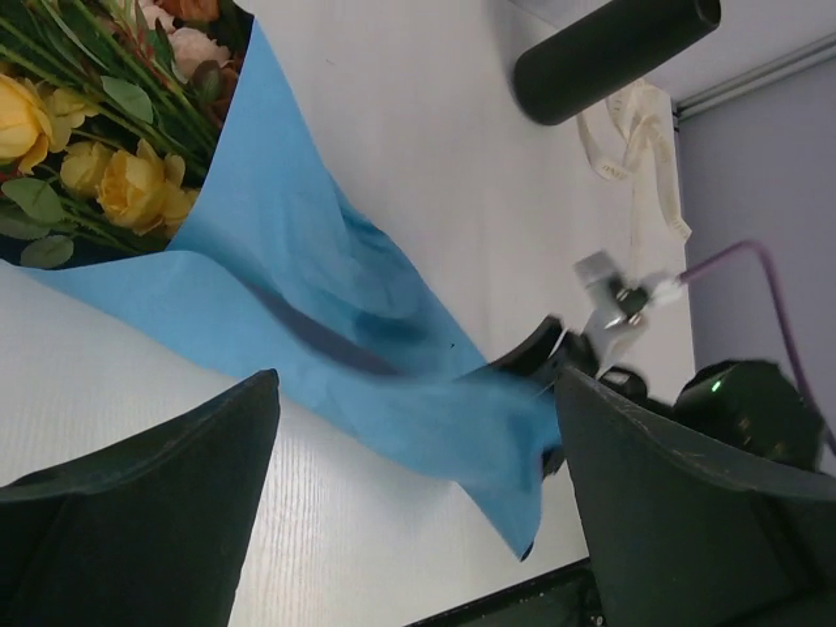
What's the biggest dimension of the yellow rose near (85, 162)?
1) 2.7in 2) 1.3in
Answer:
2
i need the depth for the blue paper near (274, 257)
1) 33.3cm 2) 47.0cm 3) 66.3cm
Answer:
1
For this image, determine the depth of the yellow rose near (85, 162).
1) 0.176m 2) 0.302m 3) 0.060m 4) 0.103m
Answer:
2
